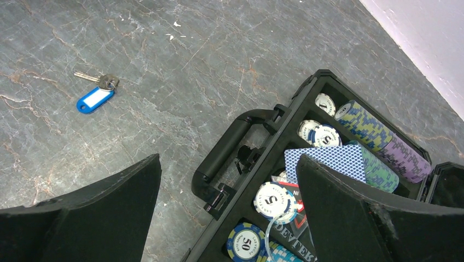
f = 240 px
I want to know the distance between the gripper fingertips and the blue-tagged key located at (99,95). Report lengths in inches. 9.0
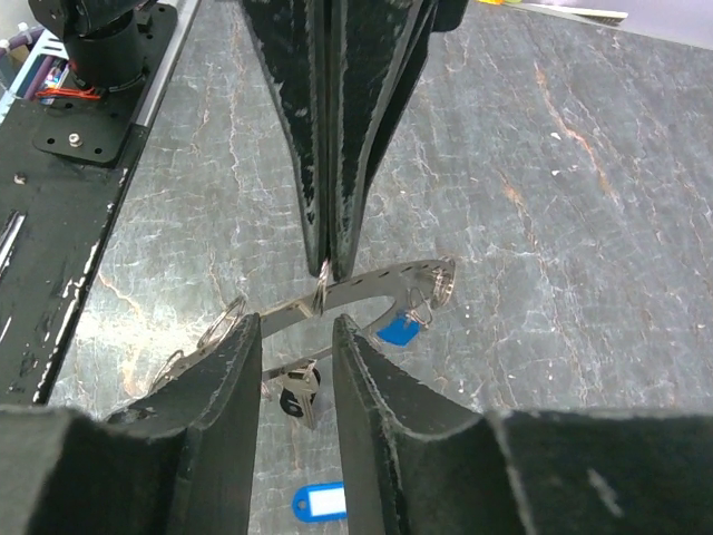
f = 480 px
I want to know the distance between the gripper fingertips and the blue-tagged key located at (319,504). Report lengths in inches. 8.3
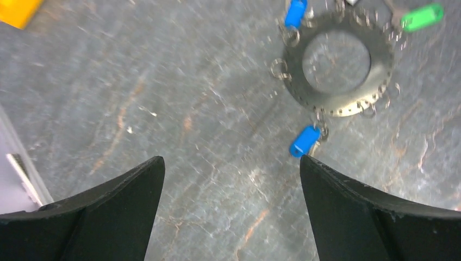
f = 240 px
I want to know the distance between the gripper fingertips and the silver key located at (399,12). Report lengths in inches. 12.3
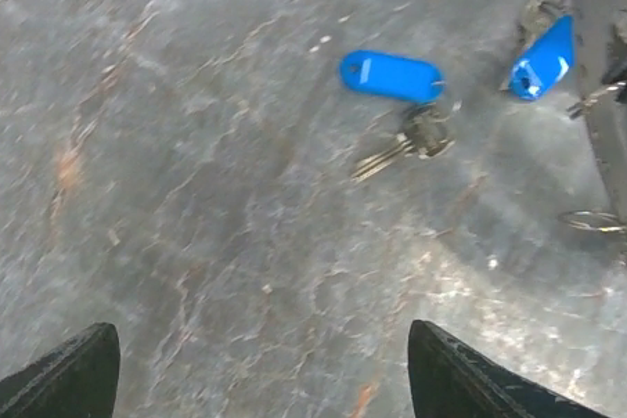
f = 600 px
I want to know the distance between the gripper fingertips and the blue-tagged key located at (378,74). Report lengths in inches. 6.8
